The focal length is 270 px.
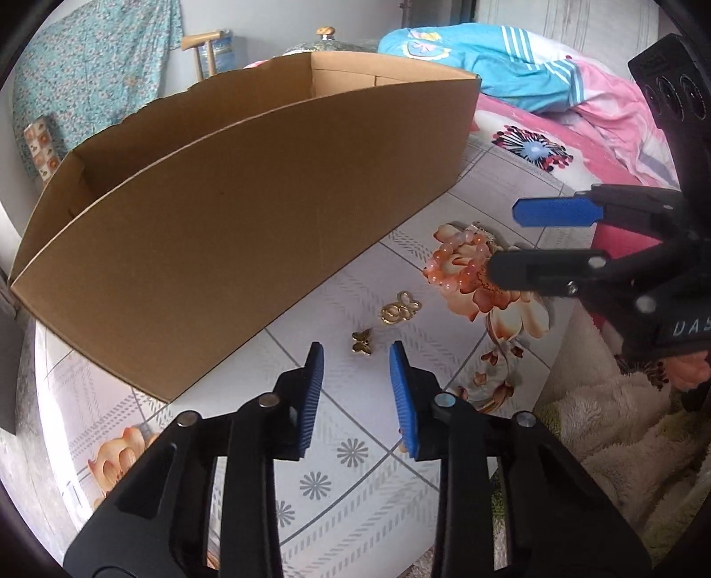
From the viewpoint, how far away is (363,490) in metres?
0.099

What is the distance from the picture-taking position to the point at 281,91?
0.832ft

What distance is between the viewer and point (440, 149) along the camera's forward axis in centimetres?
17.3

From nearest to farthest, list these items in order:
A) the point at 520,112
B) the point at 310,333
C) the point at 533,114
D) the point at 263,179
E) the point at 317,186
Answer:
the point at 263,179, the point at 317,186, the point at 310,333, the point at 520,112, the point at 533,114

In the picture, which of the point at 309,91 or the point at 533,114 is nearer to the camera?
the point at 309,91

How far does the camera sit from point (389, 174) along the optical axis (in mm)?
147

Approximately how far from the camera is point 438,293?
167 mm

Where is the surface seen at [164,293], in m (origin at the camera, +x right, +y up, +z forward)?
(-0.071, -0.004, 0.082)

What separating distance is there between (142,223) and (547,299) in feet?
0.753

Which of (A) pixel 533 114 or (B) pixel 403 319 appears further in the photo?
(A) pixel 533 114

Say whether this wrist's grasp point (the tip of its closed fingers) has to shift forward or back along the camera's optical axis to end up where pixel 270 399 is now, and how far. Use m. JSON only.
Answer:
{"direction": "back", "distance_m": 0.054}

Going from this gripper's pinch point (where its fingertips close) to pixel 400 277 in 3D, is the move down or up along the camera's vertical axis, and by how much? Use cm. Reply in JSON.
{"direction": "up", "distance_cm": 3.8}

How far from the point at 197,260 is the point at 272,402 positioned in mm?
56

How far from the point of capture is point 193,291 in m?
0.093

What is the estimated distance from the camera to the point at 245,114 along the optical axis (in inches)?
9.51

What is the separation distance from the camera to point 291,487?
0.098 meters

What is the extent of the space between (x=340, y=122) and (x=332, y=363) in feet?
0.375

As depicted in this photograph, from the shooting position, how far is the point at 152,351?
90 millimetres

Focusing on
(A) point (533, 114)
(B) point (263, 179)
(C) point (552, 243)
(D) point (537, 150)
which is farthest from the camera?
(A) point (533, 114)

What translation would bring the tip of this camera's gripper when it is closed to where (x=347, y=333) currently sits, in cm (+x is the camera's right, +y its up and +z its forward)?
(-0.5, 0.7, 1.9)

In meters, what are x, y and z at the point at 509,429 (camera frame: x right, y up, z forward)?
(0.045, -0.044, 0.063)

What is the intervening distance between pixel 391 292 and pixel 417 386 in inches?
3.32

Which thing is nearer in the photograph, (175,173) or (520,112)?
(175,173)

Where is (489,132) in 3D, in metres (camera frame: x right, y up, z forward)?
(0.184, 0.211, 0.308)

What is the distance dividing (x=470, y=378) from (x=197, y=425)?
0.130m

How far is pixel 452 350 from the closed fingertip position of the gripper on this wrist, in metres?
0.055

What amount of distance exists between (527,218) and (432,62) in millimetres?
159
